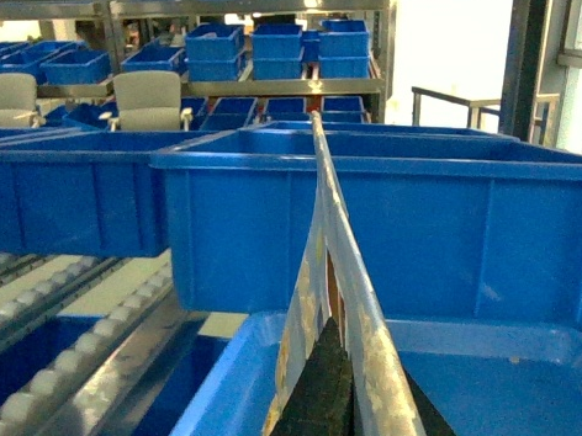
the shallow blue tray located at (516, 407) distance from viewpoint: 0.404 m.
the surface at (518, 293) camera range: 0.472 m.
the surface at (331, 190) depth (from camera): 0.139 m.
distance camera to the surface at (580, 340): 0.449 m.
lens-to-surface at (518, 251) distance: 0.461 m.
